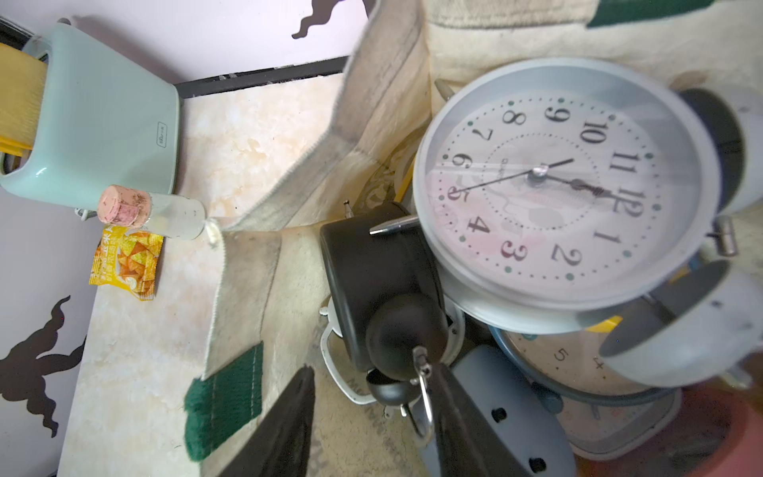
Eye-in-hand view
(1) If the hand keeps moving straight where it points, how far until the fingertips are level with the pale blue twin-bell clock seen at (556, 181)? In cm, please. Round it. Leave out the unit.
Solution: 4
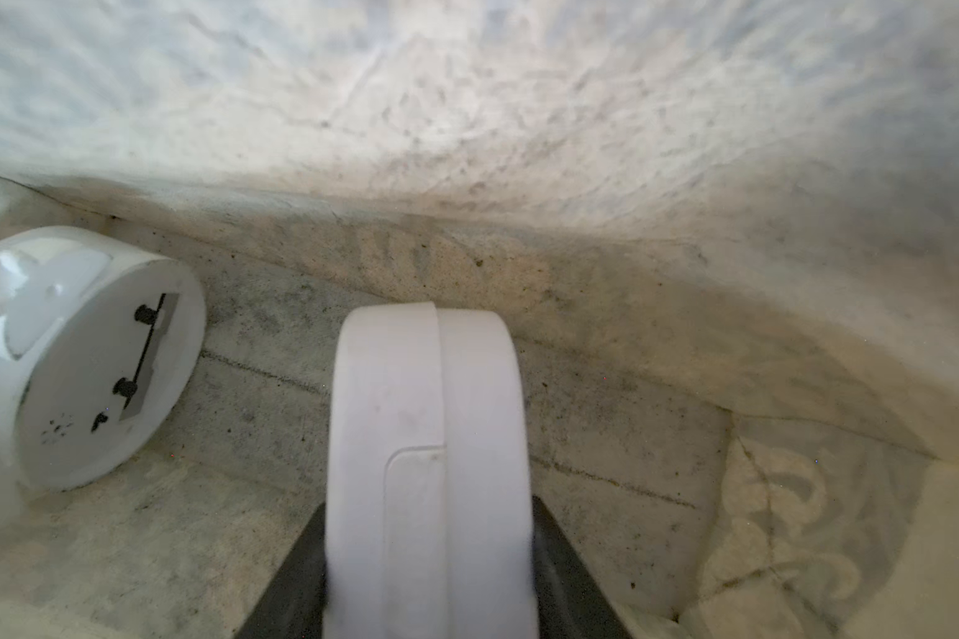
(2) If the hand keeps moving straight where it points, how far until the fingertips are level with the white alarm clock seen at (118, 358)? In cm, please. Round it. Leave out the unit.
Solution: 7
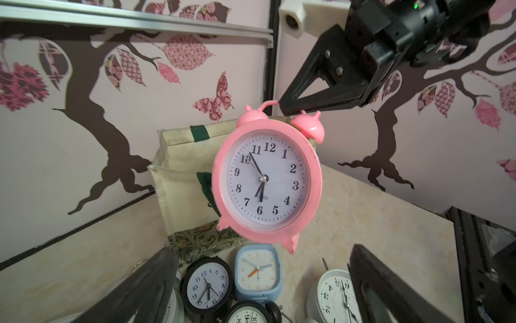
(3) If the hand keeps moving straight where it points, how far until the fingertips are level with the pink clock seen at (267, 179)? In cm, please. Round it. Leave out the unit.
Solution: 7
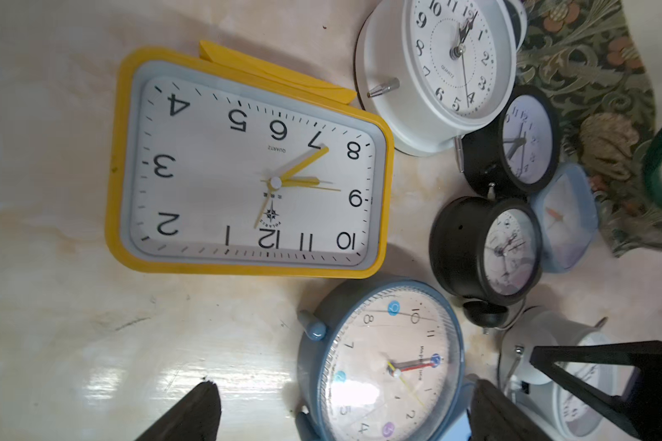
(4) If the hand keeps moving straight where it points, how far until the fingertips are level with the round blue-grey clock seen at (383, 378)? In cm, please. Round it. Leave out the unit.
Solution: 7
